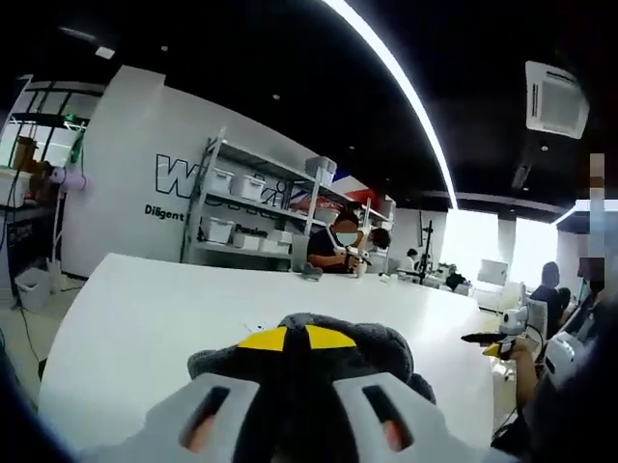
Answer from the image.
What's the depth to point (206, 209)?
Depth: 2.46 metres.

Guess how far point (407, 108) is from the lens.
2.07 metres from the camera.

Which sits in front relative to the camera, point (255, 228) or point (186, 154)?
Point (186, 154), by the look of it.

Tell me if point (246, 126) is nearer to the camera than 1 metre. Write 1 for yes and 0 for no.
0

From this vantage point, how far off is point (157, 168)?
Roughly 1.91 metres from the viewpoint.

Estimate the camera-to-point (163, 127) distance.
Roughly 1.83 metres.

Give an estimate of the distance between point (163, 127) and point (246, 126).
Just about 1.27 metres.

